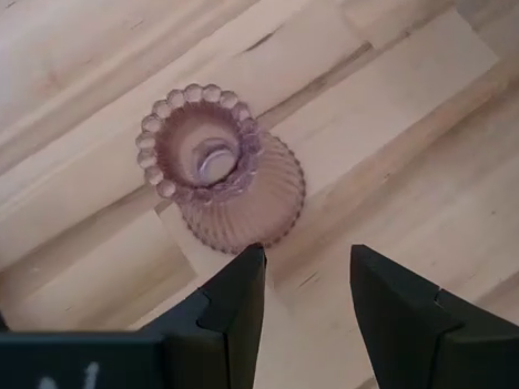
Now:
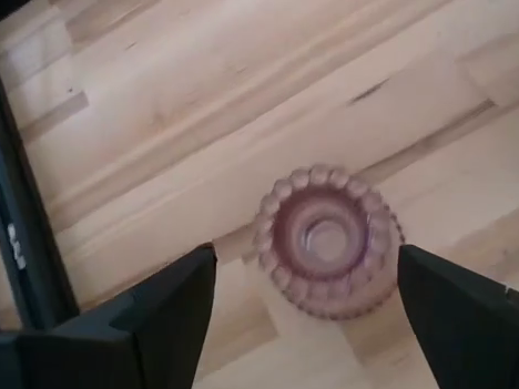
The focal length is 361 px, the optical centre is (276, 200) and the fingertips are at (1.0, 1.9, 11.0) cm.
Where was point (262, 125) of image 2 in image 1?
[163, 79]
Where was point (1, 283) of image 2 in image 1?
out of view
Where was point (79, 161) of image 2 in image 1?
out of view
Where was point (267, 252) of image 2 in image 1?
[160, 183]
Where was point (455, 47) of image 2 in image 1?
out of view
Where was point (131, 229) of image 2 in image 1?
[36, 196]
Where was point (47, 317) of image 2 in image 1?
out of view
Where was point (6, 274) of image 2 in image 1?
out of view
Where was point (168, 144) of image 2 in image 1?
[67, 105]
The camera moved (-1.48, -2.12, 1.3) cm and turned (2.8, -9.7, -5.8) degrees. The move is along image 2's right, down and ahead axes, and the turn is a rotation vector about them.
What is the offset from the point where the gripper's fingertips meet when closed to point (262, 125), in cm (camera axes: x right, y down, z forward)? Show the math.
Same point in image 1: (163, 79)
Lens distortion: small
Corrected for the turn = (163, 79) rotated by (-2.8, 9.7, 5.8) degrees = (240, 95)
Disparity in y = 95 - 125 = -30 px
Pixels from centre = 95 - 200 = -105 px
Depth = (focal length × move down - pixels from centre × move ahead) / disparity = (361 × (-2.12) - (-105) × 1.3) / (-30) = (-765.32 - (-136.5)) / (-30) = -628.82 / (-30) = 21.0 cm
Right of the camera = (x - centre x) × depth / focal length = (262 - 276) × 21.0 / 361 = -0.8 cm
Down from the camera = (y - centre y) × depth / focal length = (125 - 200) × 21.0 / 361 = -4.4 cm
Offset = (right, down, depth) - fingertips = (-0.8, -4.4, 21.0) - (1.0, 1.9, 11.0) = (-1.8, -6.3, 10.0) cm
Between the fingers? no
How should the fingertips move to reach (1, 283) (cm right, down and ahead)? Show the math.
Same point in image 1: out of view, so can't triangulate
Depth ≈ 20.8 cm
Right of the camera ≈ -16.1 cm
Down from the camera ≈ 4.8 cm
Offset = (right, down, depth) - fingertips = (-16.1, 4.8, 20.8) - (1.0, 1.9, 11.0) = (-17.1, 2.9, 9.8) cm
Between the fingers? no
